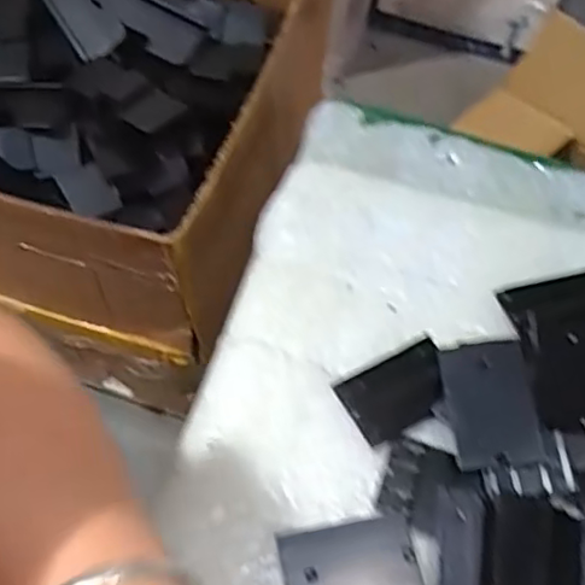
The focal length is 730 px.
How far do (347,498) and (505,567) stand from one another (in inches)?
2.74

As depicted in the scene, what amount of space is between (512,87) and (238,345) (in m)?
1.04

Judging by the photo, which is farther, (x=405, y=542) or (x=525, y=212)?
(x=525, y=212)

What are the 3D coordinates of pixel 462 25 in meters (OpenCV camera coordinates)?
(0.340, -0.533, 1.470)

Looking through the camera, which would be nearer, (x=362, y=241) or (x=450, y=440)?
(x=450, y=440)

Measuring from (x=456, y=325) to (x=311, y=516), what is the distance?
0.12m

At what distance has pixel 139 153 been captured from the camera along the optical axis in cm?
95.3

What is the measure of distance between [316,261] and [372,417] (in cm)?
8.7

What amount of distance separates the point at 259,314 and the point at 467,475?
0.12m

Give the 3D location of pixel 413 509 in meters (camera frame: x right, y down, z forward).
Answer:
(0.052, 0.093, 0.313)

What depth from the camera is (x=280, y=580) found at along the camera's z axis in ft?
0.98

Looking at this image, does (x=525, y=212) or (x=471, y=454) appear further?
(x=525, y=212)

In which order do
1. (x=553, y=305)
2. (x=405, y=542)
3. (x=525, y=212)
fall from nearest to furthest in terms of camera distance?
(x=405, y=542), (x=553, y=305), (x=525, y=212)

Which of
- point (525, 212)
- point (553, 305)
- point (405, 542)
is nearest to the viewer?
point (405, 542)

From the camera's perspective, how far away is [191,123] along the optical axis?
976 millimetres

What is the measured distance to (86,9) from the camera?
103.2cm

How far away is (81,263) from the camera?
30.17 inches

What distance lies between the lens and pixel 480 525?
308mm

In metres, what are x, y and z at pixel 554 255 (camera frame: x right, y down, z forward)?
(0.133, -0.019, 0.376)

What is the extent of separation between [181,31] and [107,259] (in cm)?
46.0

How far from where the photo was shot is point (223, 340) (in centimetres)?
35.4

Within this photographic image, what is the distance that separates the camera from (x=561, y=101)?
3.870 feet

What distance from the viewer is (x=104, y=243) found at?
2.344ft
